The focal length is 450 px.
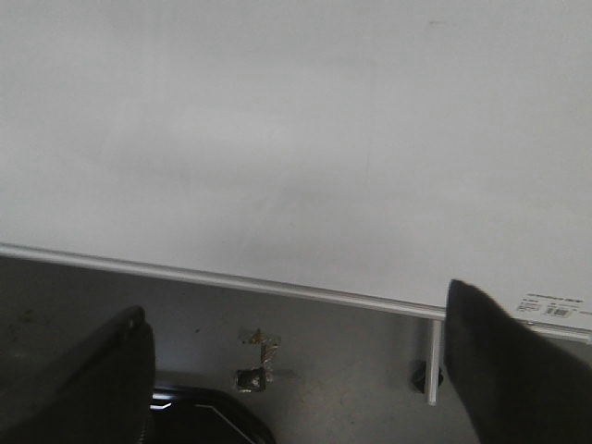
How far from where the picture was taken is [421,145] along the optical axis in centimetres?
29.2

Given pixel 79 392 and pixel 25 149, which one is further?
pixel 25 149

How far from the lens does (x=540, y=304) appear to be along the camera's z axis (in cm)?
39.0

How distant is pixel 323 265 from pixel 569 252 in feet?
0.613

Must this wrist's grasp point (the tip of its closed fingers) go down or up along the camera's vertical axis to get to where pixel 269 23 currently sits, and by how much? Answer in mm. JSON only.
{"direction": "up", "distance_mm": 134}

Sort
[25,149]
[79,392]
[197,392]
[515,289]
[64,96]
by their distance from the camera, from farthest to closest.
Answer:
[197,392] > [515,289] > [25,149] > [64,96] > [79,392]

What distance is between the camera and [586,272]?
35.6cm

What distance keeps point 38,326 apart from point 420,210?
105.0 centimetres

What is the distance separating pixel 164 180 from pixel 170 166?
0.052 feet

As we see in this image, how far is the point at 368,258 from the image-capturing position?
375mm

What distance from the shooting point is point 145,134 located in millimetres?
312

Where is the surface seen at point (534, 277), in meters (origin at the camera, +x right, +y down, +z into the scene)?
(0.192, 0.052, 0.366)

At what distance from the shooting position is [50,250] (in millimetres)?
421

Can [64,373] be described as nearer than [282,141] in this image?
Yes

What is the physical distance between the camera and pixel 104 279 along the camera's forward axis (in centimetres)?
111.0

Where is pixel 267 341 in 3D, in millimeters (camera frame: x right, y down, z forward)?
(-60, 309, 1081)

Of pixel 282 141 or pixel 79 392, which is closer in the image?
pixel 79 392

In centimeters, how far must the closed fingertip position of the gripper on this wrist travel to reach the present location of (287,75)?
19.0

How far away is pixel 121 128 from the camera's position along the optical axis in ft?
1.018

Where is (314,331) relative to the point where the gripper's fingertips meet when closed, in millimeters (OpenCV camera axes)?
(49, 256, 975)

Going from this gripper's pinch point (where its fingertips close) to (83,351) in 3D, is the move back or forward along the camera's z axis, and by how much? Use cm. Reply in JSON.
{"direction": "back", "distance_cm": 2.7}

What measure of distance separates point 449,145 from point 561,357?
22.5 cm

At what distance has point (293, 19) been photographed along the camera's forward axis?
0.810ft

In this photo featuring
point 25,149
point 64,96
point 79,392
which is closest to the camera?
point 79,392

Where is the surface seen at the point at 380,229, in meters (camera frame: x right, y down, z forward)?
(0.067, 0.014, 0.350)

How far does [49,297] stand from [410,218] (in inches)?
40.48

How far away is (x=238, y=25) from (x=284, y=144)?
8.1cm
